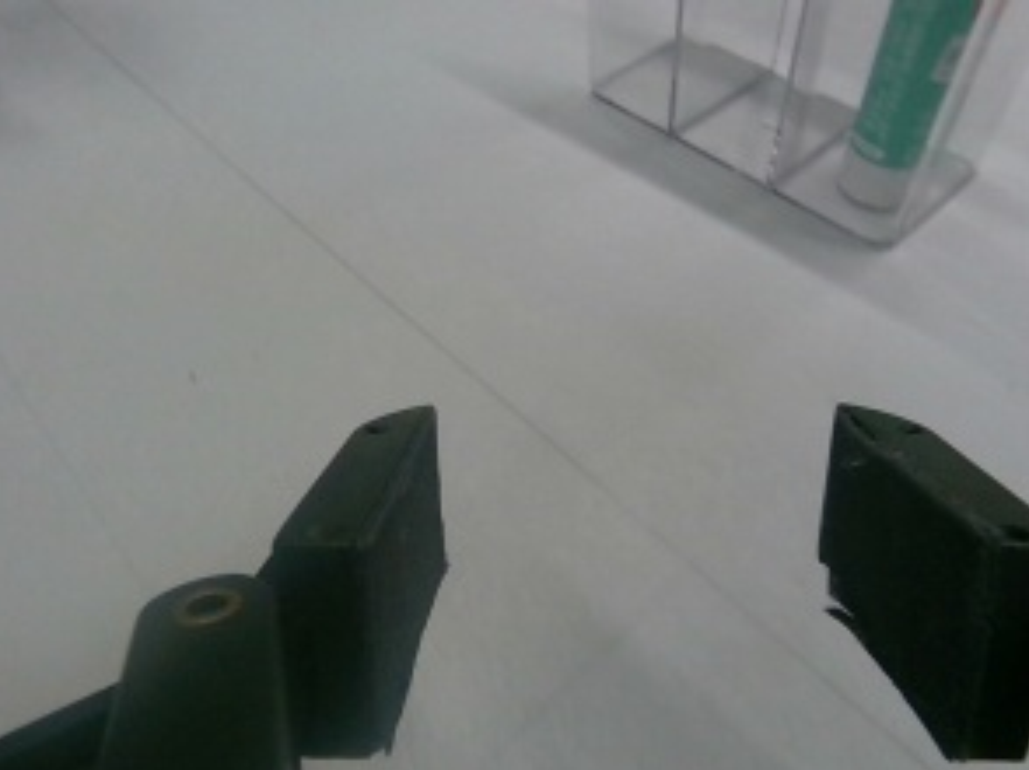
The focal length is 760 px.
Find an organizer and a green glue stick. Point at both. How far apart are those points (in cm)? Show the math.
Organizer: at (841, 96), depth ≈ 20.3 cm
Green glue stick: at (925, 36), depth ≈ 18.3 cm
Offset in the image plane ≈ 1.5 cm
Depth offset = 20.3 − 18.3 = 2.0 cm
Total distance = √(offset in the image plane² + depth offset²) = √(1.5² + 2.0²) = 2.5 cm
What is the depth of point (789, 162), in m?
0.23
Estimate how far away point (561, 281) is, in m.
0.22
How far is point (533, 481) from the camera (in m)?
0.18
